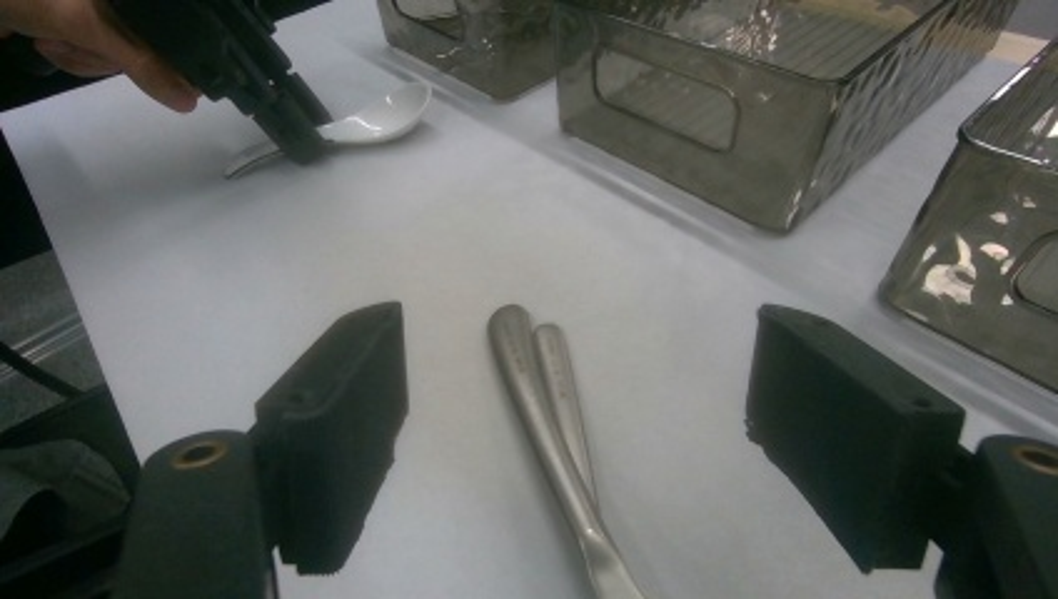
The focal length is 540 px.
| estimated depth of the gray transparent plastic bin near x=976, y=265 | 184 millimeters |
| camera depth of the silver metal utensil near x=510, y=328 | 226 millimeters |
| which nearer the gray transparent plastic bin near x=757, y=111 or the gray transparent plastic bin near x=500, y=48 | the gray transparent plastic bin near x=757, y=111 |
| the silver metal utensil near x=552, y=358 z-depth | 217 millimeters |
